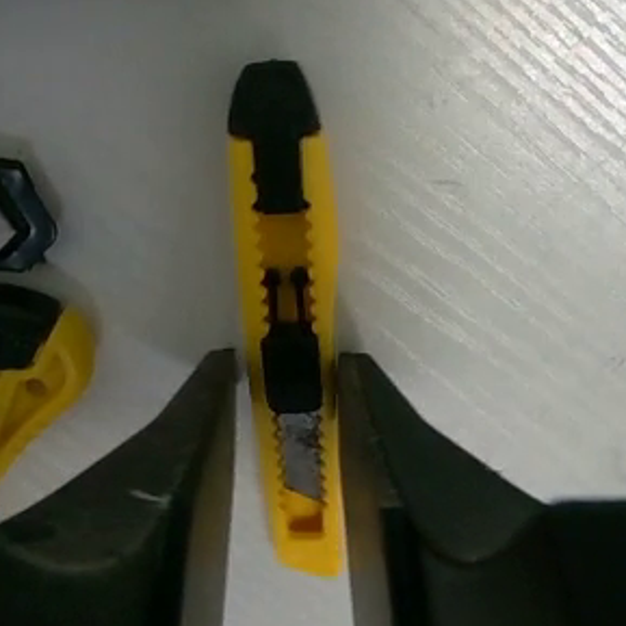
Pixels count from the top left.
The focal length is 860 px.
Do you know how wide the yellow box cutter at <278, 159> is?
About 0.014 m.
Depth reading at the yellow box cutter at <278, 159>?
About 0.126 m.
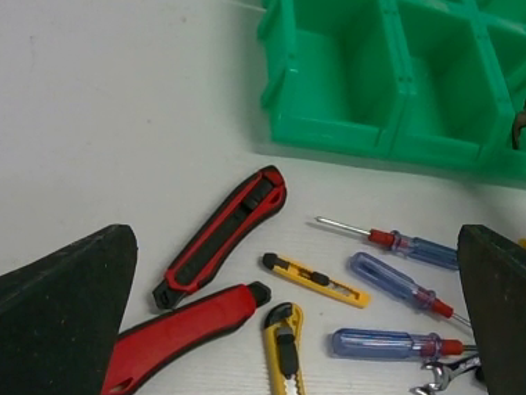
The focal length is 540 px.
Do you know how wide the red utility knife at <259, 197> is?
About 0.028 m.
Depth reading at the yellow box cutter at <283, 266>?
About 0.446 m.
